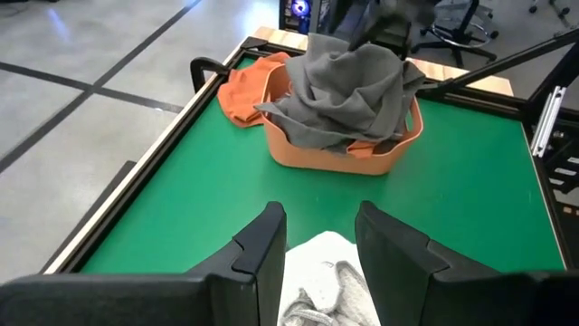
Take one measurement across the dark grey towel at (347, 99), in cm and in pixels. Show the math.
Actual span ≈ 21.5 cm
Opposite edges: (288, 74), (403, 123)
Apparent span = √((403 - 288)² + (123 - 74)²) = 125 px
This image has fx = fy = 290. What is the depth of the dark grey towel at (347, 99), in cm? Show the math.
Distance = focal length · actual span / apparent span = 290 · 21.5 / 125 = 49.9 cm
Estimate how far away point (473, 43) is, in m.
2.840
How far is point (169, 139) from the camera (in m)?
0.602
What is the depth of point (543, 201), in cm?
56.8
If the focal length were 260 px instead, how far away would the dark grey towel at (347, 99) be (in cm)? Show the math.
Distance = focal length · actual span / apparent span = 260 · 21.5 / 125 = 44.7 cm
